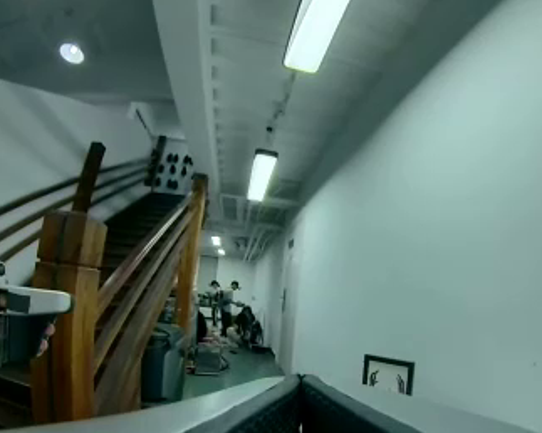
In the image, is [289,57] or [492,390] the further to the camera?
[289,57]

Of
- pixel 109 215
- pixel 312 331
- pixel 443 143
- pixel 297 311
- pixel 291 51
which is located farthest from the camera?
pixel 109 215

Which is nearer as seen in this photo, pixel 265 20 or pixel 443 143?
pixel 443 143

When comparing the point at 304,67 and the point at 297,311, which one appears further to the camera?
the point at 297,311

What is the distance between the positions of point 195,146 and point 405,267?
84.95 inches

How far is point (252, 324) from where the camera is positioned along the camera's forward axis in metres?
4.15

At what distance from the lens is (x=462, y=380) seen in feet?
1.84

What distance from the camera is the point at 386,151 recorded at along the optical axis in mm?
1355

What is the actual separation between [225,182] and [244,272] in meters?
1.75

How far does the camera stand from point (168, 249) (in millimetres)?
1842

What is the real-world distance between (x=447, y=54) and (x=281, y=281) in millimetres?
3536

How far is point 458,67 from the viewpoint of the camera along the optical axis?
2.689 feet

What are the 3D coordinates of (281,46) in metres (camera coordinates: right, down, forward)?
(0.040, -1.096, 1.512)

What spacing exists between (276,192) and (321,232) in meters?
1.44

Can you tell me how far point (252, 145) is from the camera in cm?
270.2

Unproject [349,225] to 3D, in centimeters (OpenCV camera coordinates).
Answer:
(54.9, 5.7, 171.5)

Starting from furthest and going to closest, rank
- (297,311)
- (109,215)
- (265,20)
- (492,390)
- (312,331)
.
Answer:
(109,215)
(297,311)
(312,331)
(265,20)
(492,390)

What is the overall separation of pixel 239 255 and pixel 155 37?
3550mm

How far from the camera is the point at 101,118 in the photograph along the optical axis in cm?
310.0

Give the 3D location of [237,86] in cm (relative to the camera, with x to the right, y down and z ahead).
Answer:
(-27.2, -100.8, 191.1)

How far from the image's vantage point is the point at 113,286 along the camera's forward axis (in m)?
1.01

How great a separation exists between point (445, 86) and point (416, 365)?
3.880ft

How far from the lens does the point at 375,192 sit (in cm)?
141.7
